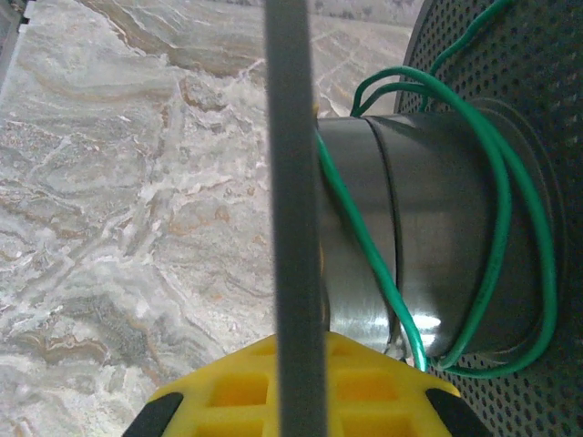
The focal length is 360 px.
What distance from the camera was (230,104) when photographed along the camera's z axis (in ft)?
1.163

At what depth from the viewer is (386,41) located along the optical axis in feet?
1.225

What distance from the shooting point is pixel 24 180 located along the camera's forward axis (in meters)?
0.334

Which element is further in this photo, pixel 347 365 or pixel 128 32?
pixel 128 32

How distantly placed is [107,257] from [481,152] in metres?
0.314

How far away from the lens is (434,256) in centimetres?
11.2

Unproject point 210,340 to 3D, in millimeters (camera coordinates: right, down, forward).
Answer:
(-74, 107, 311)

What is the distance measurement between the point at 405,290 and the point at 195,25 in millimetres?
371

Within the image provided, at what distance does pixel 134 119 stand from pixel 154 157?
0.046 metres

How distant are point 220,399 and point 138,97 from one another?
0.355 metres

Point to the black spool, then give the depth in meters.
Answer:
[474, 228], 0.113 meters

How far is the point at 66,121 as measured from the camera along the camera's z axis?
34.7cm

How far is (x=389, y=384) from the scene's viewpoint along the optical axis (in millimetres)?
67

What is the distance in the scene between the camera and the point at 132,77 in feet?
1.172

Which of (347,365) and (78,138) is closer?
(347,365)

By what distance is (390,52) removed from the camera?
371 millimetres

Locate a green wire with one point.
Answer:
[504,193]

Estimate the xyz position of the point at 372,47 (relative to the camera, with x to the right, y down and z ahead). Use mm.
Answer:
(80, -179, 371)

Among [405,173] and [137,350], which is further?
[137,350]
